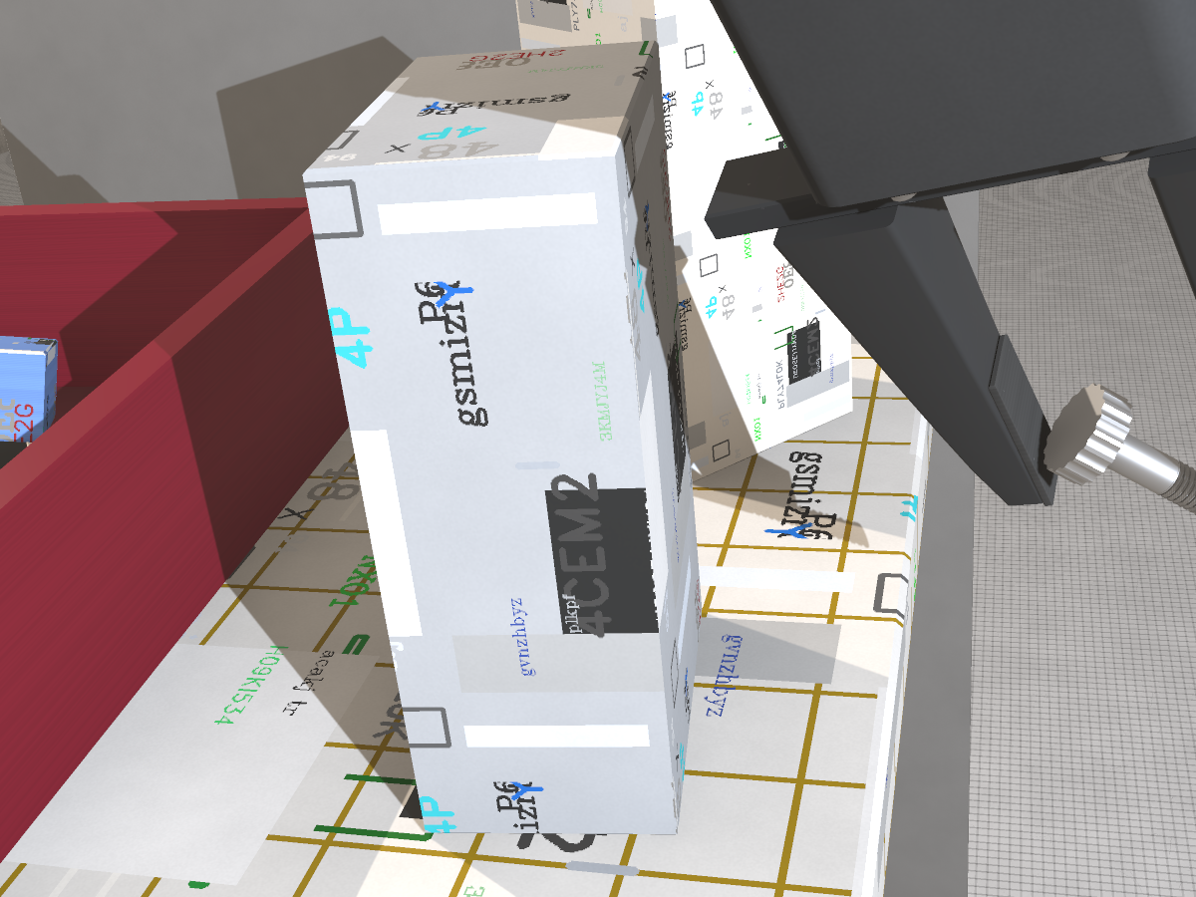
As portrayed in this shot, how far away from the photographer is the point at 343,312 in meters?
0.29

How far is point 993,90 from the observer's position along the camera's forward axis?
0.739 ft

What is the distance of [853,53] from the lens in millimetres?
228

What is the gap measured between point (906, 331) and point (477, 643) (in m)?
0.12

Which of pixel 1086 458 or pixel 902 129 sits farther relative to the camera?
pixel 1086 458

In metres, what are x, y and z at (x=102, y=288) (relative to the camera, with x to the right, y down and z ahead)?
(-0.191, -0.062, 0.588)

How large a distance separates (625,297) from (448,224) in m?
0.04

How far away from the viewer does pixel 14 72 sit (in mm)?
1001

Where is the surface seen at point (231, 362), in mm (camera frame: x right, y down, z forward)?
(-113, -27, 469)

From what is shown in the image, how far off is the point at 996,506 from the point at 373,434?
1795 millimetres

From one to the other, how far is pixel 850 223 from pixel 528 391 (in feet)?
0.24

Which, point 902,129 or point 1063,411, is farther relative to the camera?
point 1063,411

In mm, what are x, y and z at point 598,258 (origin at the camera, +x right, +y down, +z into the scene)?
(0, -35, 284)

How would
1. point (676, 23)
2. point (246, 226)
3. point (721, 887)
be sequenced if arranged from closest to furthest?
point (721, 887)
point (676, 23)
point (246, 226)

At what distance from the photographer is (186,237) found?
1.869 feet

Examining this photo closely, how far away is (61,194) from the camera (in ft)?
3.40

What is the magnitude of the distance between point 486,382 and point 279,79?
71.9 centimetres

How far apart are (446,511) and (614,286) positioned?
0.06 meters

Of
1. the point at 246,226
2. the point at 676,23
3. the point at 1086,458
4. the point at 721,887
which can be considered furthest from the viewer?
the point at 246,226

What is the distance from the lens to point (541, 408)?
0.30 meters

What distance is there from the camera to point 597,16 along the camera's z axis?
1.476 feet

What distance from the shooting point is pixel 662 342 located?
13.55 inches

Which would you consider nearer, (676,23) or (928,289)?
(928,289)
